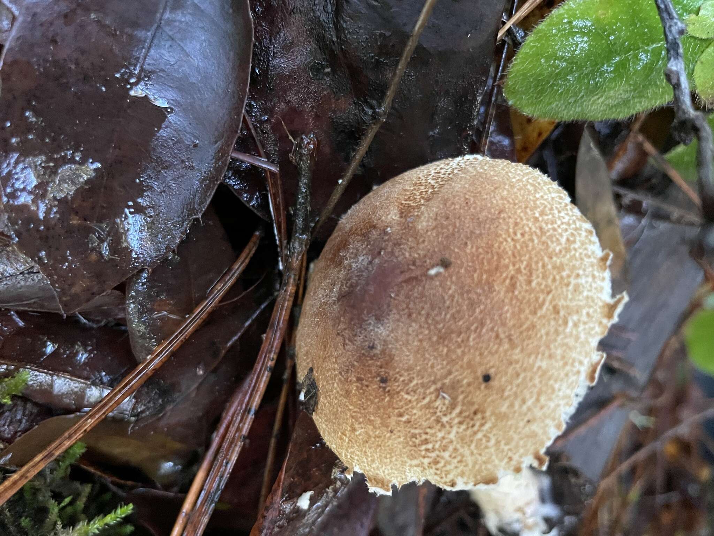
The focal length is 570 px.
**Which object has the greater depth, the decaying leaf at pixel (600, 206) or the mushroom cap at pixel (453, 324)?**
The decaying leaf.

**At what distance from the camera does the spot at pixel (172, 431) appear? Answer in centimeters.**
10.6cm.

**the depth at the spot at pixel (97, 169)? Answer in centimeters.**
8.2cm.

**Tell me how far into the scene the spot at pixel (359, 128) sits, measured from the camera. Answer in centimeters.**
10.2cm.

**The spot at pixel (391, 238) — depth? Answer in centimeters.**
8.7cm.

